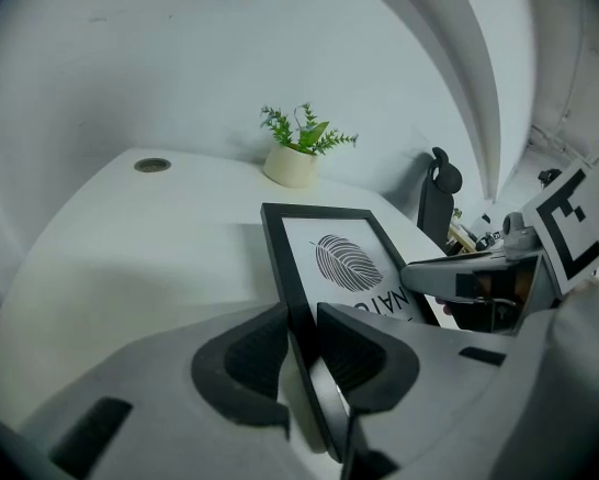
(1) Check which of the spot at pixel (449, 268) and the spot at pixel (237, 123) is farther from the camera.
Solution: spot at pixel (237, 123)
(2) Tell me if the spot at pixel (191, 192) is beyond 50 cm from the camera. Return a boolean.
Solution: False
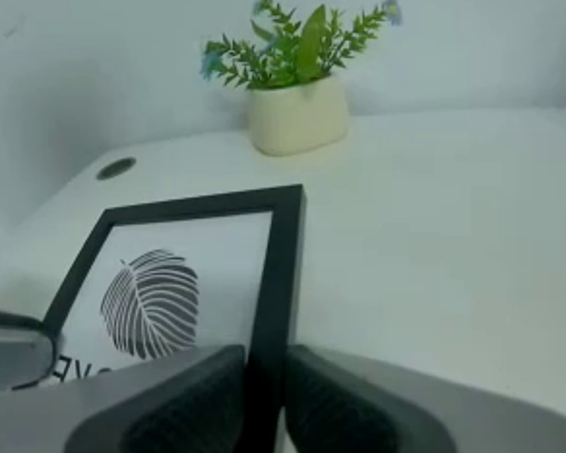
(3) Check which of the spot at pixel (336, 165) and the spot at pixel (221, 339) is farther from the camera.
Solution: spot at pixel (336, 165)
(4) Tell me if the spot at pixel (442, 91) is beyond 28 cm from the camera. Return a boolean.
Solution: True
